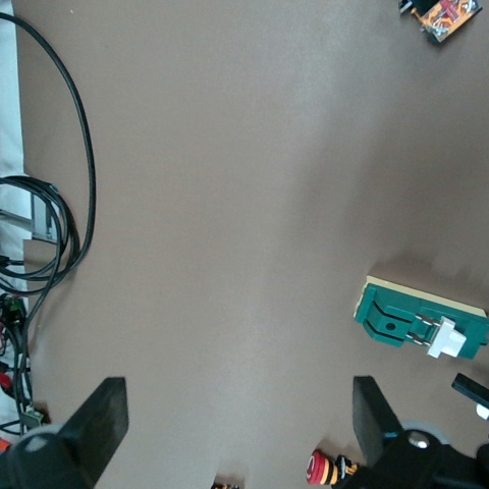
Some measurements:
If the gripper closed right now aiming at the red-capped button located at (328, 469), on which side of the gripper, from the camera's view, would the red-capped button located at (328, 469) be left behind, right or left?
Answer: right
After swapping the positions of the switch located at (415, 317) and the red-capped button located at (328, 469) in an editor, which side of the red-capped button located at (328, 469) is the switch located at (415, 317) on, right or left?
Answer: left
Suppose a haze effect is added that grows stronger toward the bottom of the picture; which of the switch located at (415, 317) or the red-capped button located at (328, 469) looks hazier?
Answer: the red-capped button
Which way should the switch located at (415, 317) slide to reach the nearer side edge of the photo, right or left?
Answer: right
